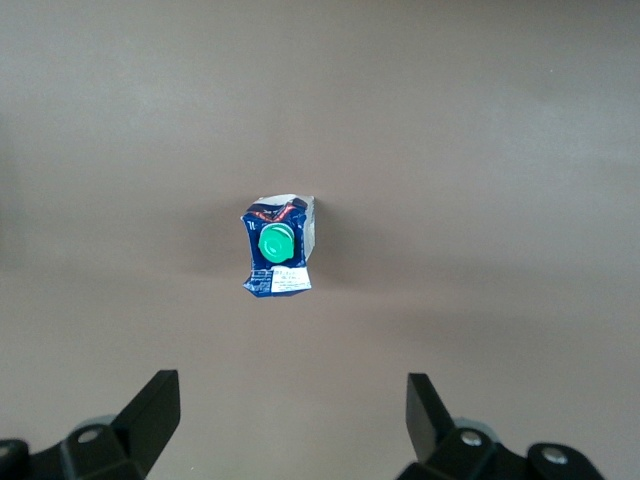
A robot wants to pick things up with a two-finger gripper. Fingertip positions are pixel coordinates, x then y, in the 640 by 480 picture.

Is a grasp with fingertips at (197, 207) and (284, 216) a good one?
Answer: No

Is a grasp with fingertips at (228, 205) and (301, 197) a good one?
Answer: No

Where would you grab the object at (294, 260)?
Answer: [[242, 251], [316, 247]]

